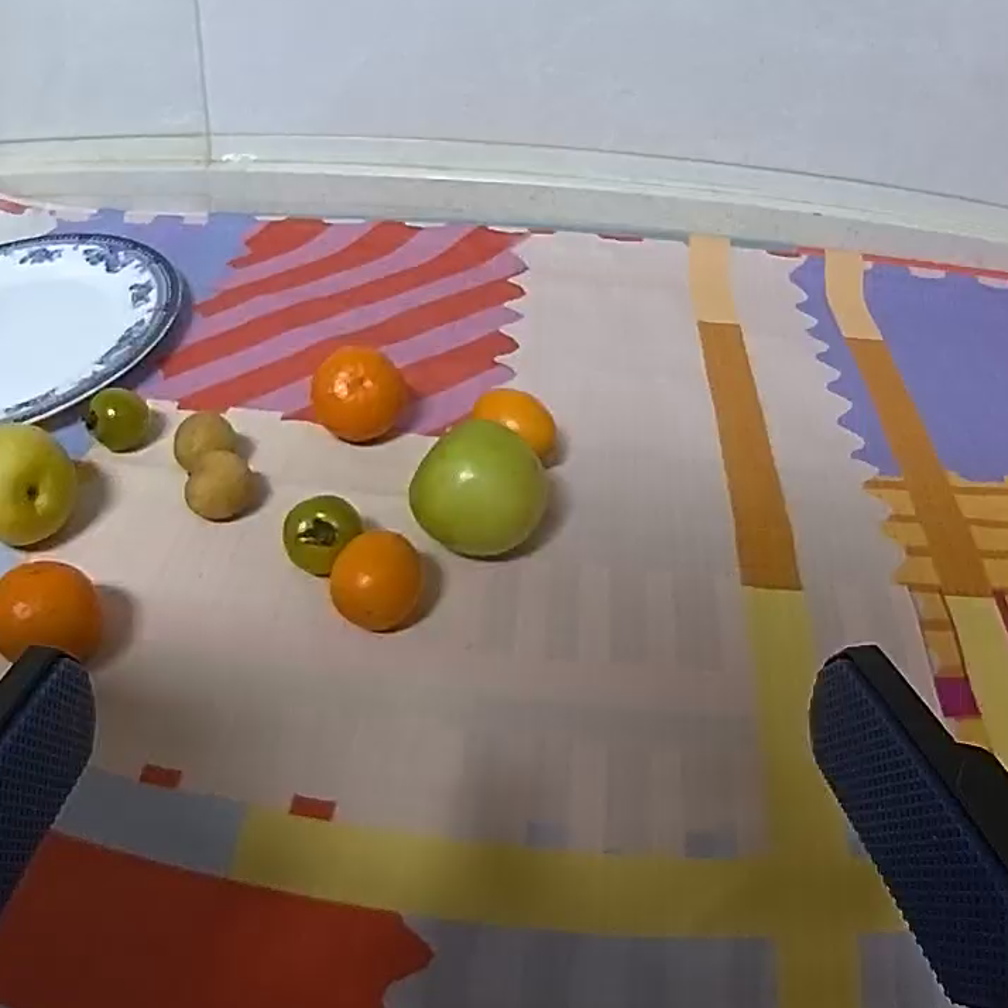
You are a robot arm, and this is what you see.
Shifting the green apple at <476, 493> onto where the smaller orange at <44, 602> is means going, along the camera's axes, 5.7 inches left, 1.4 inches down and 1.7 inches back.
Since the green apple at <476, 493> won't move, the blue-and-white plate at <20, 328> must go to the right in the image to meet it.
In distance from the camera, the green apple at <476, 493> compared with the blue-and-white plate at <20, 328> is closer.
